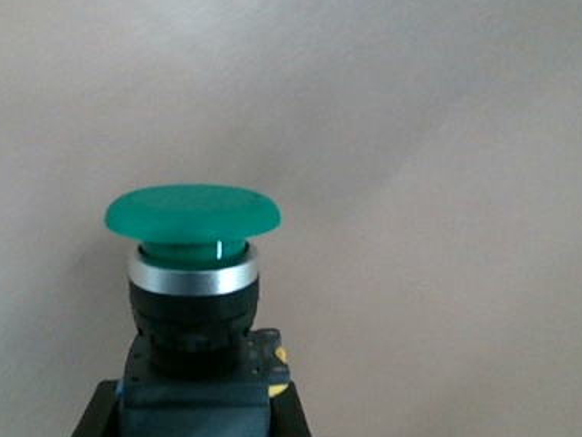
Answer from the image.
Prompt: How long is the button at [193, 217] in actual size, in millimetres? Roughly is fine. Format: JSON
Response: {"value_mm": 37}

